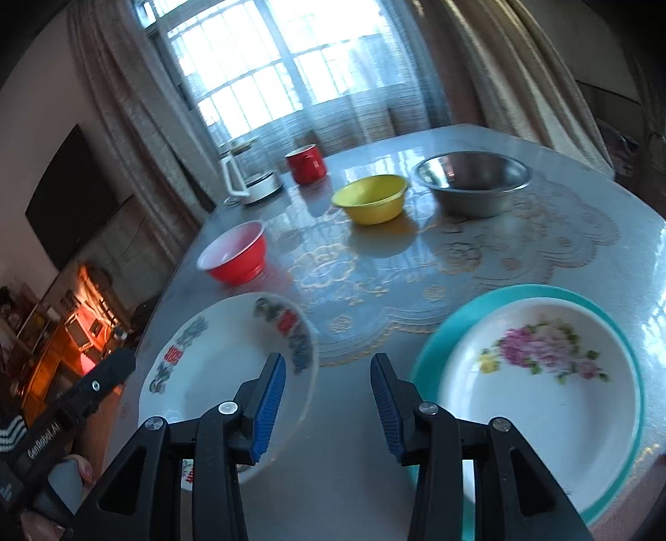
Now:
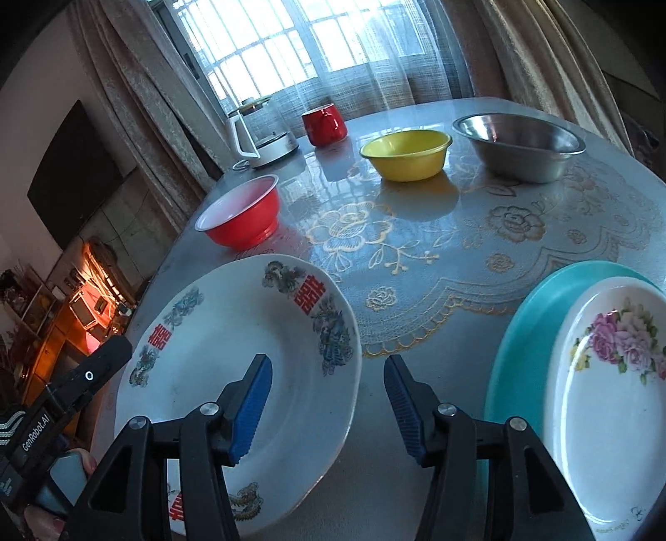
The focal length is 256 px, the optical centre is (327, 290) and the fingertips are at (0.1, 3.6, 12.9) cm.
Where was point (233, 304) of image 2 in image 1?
[230, 330]
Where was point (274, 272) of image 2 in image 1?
[261, 306]
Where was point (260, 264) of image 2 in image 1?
[251, 300]
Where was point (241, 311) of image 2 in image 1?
[236, 335]
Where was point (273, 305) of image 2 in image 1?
[261, 330]
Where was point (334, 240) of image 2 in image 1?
[309, 278]
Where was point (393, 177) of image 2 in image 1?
[360, 222]
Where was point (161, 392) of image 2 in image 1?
[175, 398]
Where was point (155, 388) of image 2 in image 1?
[170, 395]
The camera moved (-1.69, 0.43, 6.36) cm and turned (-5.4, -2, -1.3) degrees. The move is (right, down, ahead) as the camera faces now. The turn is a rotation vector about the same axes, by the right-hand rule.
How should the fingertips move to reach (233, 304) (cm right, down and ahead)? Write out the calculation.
In image 1: (230, 330)
Lens distortion: small
Corrected for the turn = (230, 330) rotated by (5.4, 2, 1.3) degrees = (240, 303)
Shift in x = 240 - 233 = 7 px, too small to triangulate
Estimated depth ≈ 18.1 cm
Right of the camera ≈ -7.0 cm
Down from the camera ≈ 1.1 cm
From the fingertips = (right, down, depth) - fingertips = (-7.0, 1.1, 18.1) - (0.1, 3.6, 12.9) = (-7.1, -2.5, 5.2) cm
Between the fingers? no
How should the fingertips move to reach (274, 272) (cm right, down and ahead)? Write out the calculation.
In image 1: (261, 306)
Lens distortion: small
Corrected for the turn = (261, 306) rotated by (5.4, 2, 1.3) degrees = (270, 280)
Shift in y = 280 - 272 = 8 px, too small to triangulate
Estimated depth ≈ 16.9 cm
Right of the camera = (x - centre x) × depth / focal length = (274 - 327) × 16.9 / 256 = -3.5 cm
Down from the camera = (y - centre y) × depth / focal length = (272 - 290) × 16.9 / 256 = -1.2 cm
From the fingertips = (right, down, depth) - fingertips = (-3.5, -1.2, 16.9) - (0.1, 3.6, 12.9) = (-3.6, -4.8, 4.0) cm
Between the fingers? no
